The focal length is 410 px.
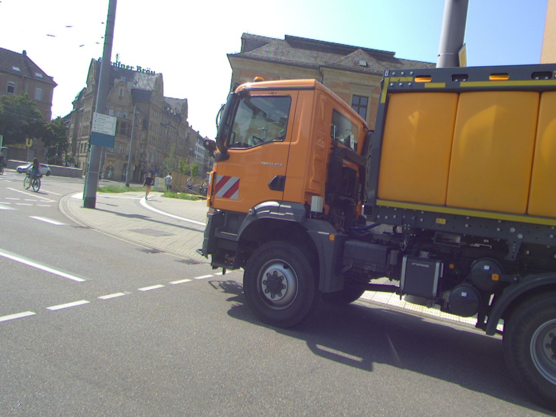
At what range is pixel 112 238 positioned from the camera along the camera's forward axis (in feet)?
35.6

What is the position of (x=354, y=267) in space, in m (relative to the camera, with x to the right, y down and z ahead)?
(0.87, 0.64, 4.58)

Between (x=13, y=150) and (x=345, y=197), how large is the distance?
84602mm

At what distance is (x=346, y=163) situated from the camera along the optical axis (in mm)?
5222

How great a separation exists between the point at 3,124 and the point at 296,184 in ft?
245

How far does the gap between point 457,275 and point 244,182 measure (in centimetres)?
279

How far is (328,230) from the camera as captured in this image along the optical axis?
4.71 m

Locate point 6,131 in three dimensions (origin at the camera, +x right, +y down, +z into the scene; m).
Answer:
(-41.62, -11.45, 65.97)

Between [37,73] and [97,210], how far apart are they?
244 feet

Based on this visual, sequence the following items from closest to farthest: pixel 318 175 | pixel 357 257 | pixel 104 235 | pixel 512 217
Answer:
1. pixel 512 217
2. pixel 357 257
3. pixel 318 175
4. pixel 104 235

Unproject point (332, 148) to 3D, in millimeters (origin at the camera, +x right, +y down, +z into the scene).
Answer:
(713, -744, 5225)

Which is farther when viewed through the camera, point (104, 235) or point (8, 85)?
point (8, 85)

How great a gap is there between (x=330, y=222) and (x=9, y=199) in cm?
1632

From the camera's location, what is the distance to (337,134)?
5322 mm

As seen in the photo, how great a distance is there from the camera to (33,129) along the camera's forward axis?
69.7 metres

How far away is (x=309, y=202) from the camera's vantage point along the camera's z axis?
492 centimetres

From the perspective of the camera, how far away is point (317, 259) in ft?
16.0

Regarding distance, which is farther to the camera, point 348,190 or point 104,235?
point 104,235

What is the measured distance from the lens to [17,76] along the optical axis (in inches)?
2916

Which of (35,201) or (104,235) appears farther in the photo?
(35,201)

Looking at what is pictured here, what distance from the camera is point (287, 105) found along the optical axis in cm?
525

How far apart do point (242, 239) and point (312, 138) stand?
60.7 inches

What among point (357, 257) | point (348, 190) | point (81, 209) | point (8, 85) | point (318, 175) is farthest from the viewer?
point (8, 85)
